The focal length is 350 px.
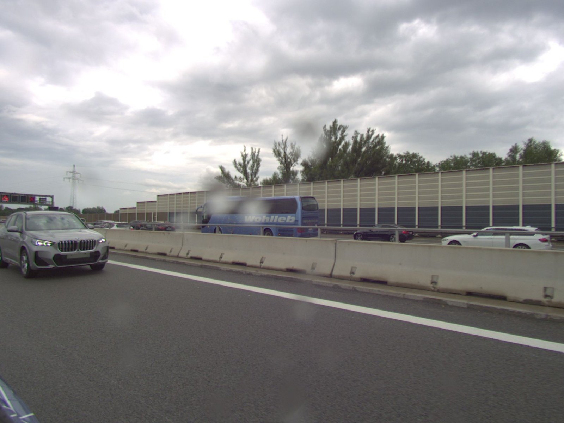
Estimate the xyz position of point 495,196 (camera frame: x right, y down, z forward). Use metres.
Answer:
(17.37, -1.19, 28.83)

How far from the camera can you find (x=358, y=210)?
120 feet

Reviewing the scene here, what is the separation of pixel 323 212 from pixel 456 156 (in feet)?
168

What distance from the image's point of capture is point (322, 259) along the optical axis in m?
8.12

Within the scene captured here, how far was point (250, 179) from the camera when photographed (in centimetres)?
7422

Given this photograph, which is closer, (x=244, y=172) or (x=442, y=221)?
(x=442, y=221)

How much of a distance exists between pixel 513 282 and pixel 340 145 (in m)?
57.8

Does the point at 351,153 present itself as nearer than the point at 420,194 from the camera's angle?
No

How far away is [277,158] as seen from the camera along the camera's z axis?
6330 centimetres

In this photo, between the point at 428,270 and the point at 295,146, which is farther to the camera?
the point at 295,146

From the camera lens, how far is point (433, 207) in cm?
3200

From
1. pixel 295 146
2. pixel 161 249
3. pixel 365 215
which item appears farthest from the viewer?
pixel 295 146

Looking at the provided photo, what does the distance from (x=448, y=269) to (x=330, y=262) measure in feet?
8.09

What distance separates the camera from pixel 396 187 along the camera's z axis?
112 feet

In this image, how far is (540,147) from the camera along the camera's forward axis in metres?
70.0

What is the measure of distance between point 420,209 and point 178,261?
2680 cm

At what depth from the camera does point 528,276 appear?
18.3 feet

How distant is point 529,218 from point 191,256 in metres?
27.3

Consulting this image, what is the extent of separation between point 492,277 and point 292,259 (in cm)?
429

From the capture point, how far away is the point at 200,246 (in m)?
11.1

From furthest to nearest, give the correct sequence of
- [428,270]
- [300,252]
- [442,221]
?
[442,221], [300,252], [428,270]

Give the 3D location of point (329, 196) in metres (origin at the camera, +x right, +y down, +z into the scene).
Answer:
(5.22, -1.57, 39.16)

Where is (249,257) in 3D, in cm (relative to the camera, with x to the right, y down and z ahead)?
(-89, 123, 958)
